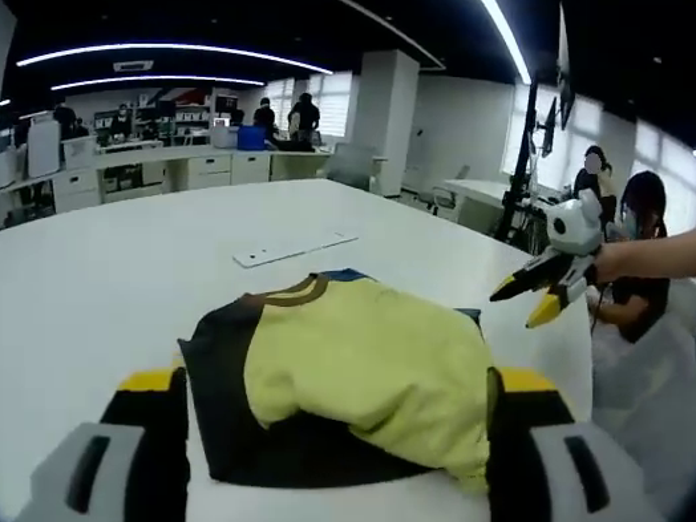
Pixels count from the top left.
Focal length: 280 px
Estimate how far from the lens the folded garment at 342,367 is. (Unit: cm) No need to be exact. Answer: About 27cm
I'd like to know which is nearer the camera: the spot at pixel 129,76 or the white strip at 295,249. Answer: The white strip at 295,249
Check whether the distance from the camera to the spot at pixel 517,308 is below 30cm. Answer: No
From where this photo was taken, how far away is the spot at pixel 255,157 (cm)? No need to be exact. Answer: About 229cm
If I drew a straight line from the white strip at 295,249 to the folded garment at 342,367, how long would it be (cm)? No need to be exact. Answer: About 32cm
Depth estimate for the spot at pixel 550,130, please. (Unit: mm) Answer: About 1271mm
